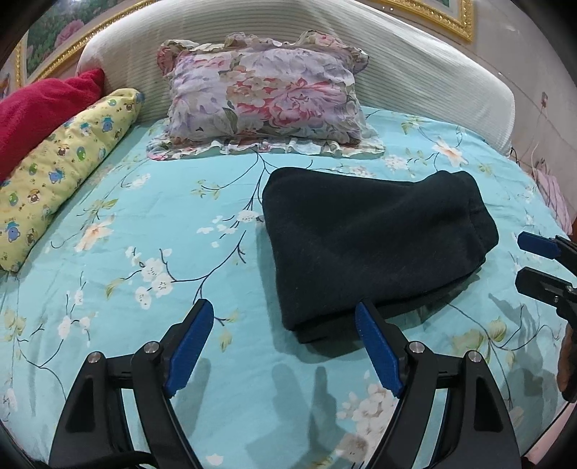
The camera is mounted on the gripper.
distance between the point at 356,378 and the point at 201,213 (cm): 24.4
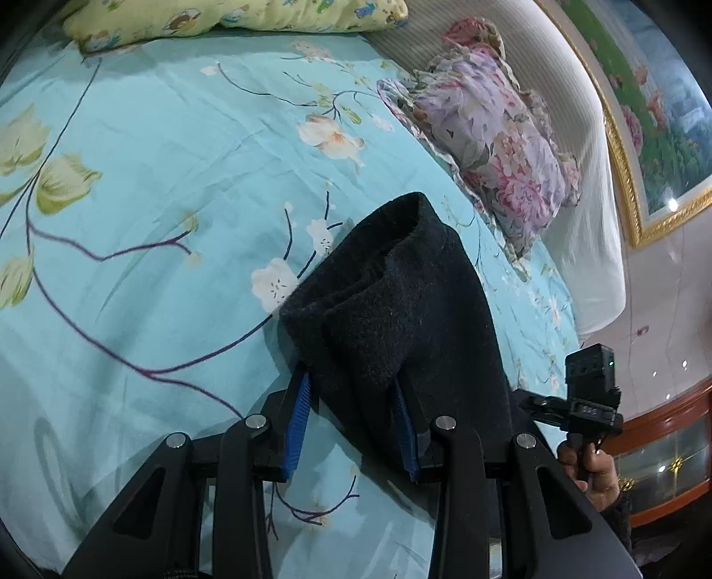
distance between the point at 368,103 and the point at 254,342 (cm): 31.8
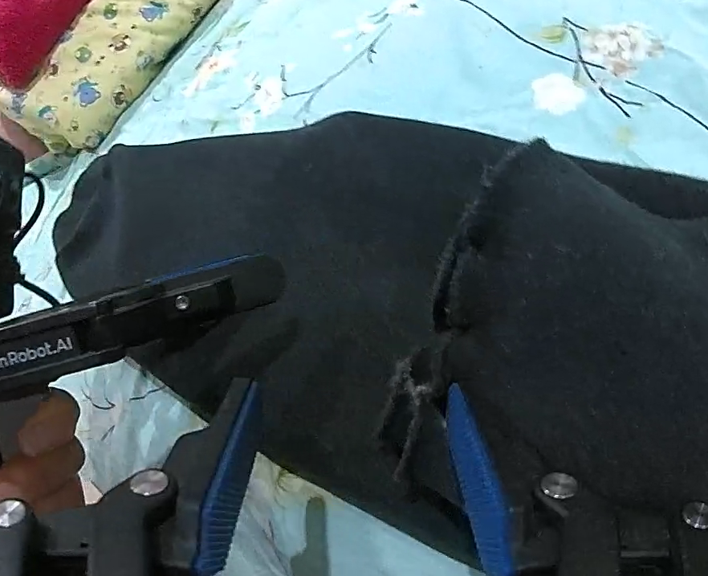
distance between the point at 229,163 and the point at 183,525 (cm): 25.2
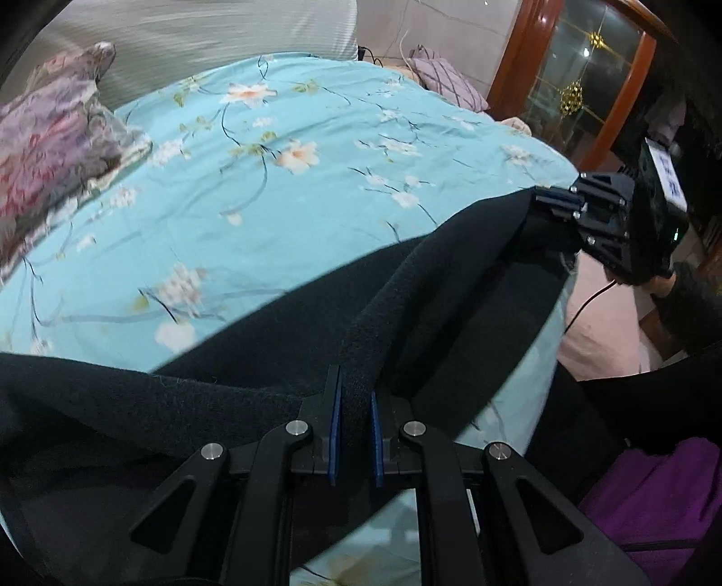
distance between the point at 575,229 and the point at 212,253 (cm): 34.9
